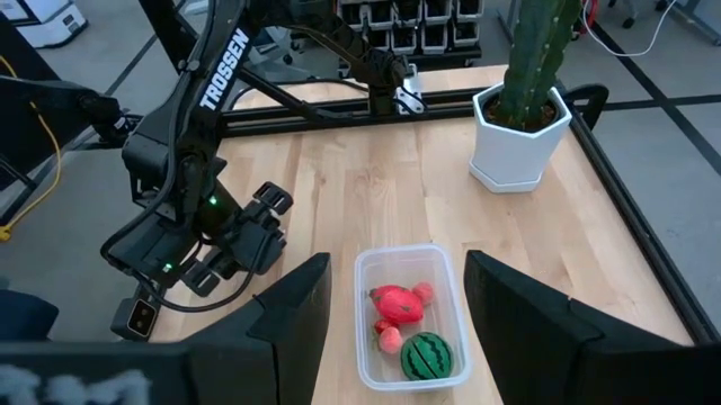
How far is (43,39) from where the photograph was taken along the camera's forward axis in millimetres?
3154

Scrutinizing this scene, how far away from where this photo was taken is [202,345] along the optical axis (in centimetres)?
3.9

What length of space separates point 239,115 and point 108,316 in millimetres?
1192

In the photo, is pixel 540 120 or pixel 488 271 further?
pixel 540 120

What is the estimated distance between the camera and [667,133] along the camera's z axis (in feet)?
6.008

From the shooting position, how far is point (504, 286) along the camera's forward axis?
0.265 ft

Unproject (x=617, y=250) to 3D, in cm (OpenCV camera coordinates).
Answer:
(37.4, 6.6, 53.0)

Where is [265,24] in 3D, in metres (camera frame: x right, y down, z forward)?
(-0.110, -0.206, 0.413)

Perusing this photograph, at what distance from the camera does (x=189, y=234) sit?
0.397 metres

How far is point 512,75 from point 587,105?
1.113ft

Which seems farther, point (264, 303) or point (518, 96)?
point (518, 96)

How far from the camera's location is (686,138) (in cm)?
179.3

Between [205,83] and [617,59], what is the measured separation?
2746mm

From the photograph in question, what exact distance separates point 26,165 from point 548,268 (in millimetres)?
2625

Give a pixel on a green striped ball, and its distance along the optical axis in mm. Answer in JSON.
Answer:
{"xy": [426, 357], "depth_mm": 410}

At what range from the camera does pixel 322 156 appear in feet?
2.394

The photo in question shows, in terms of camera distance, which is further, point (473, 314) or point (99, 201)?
point (99, 201)

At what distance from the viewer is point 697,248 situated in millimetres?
1414
